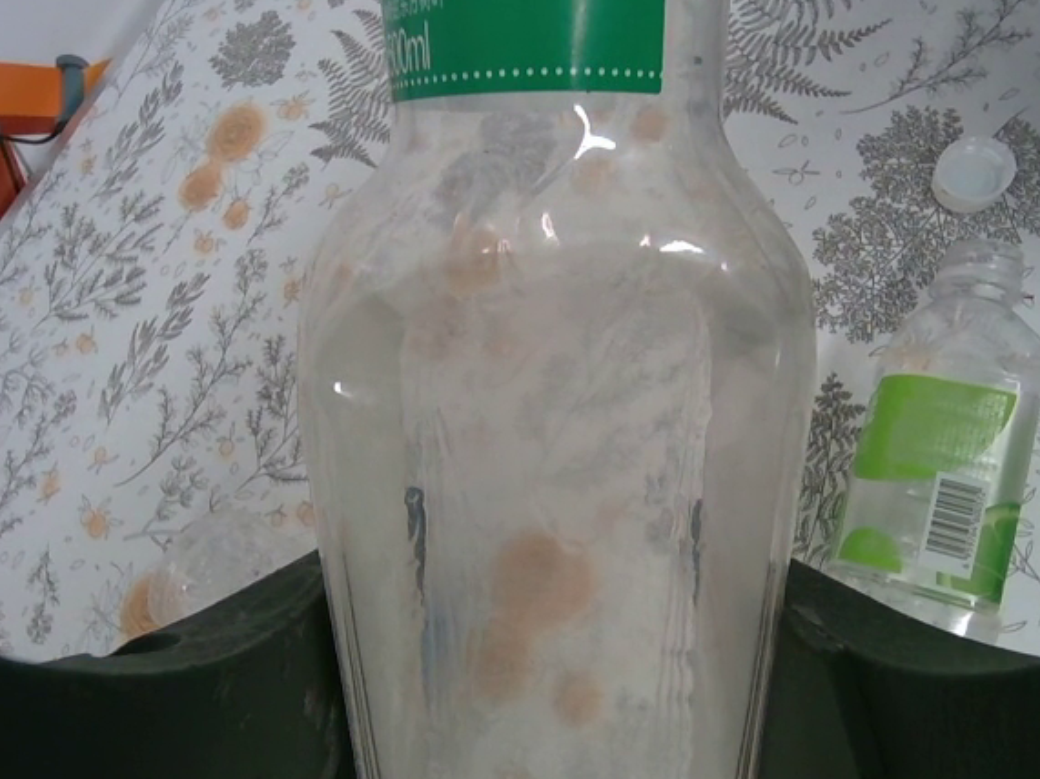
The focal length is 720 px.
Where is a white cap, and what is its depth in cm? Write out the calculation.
Location: (977, 170)
Opposite edges: (947, 148), (997, 198)
Size in pixels = √((997 - 947)² + (198 - 148)²) = 71 px
Physical size ≈ 3.1 cm
Depth = focal length · physical size / size in pixels = 720 · 3.1 / 71 = 31.4 cm
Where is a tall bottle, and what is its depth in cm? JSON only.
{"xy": [924, 543], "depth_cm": 24.3}
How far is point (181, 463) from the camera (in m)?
0.405
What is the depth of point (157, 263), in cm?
44.3
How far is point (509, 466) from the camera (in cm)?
7.4
